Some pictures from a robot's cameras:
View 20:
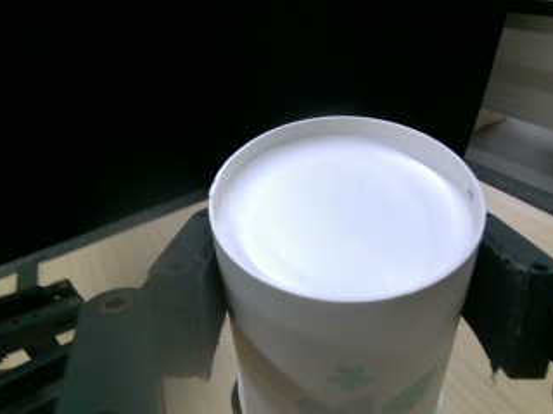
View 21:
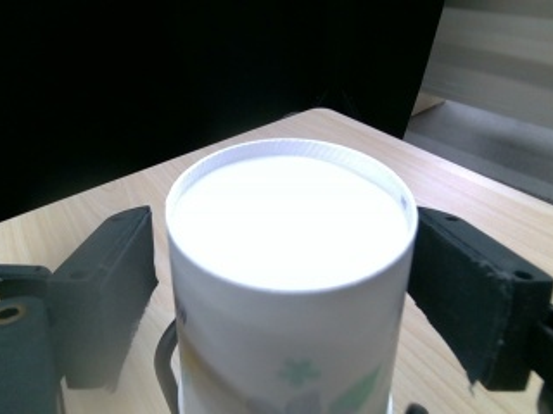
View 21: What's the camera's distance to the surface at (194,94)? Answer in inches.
The depth is 32.4 inches.

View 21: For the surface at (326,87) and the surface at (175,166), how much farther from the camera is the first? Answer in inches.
24.5 inches farther.

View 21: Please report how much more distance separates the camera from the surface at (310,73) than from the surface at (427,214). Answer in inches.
About 36.5 inches further away.

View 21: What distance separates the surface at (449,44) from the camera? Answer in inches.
The depth is 57.6 inches.

